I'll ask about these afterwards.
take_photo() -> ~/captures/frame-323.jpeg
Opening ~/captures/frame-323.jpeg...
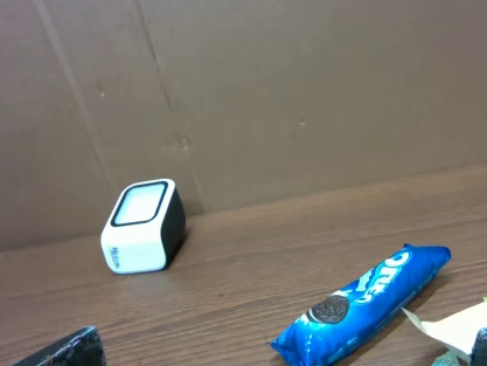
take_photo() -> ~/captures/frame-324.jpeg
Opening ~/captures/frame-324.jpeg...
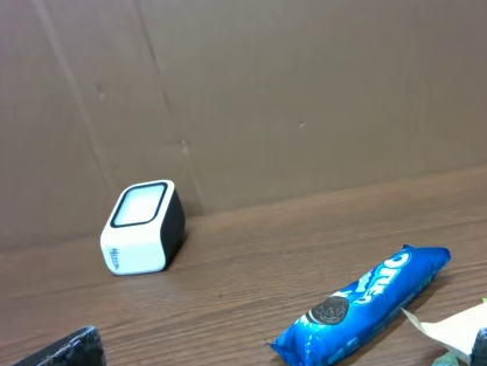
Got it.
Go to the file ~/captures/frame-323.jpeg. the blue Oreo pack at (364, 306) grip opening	5.1 cm
